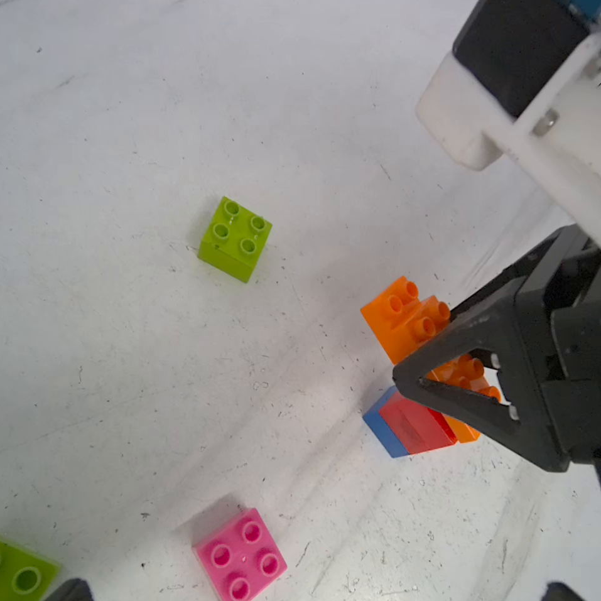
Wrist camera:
Do you know how wide the pink brick at (x=241, y=557) is? Report lengths in centimeters. Number only. 3.1
